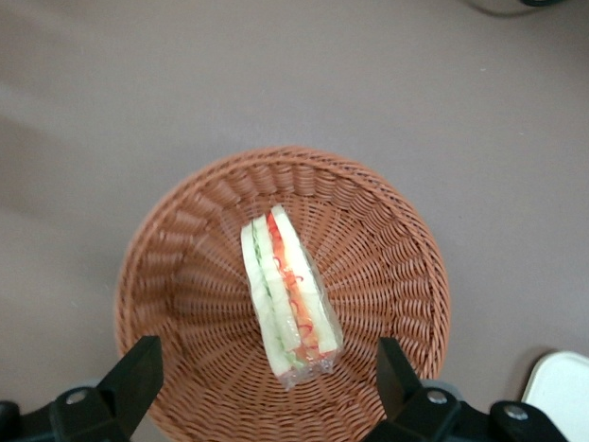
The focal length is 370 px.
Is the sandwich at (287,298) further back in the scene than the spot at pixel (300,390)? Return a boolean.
false

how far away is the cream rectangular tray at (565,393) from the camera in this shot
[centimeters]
37.9 cm

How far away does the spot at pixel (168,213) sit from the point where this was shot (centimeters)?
31.9 cm

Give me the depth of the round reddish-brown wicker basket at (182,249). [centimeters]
35.3 cm

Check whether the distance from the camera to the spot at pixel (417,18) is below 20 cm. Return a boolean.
false

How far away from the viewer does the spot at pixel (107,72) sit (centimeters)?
37.4 cm

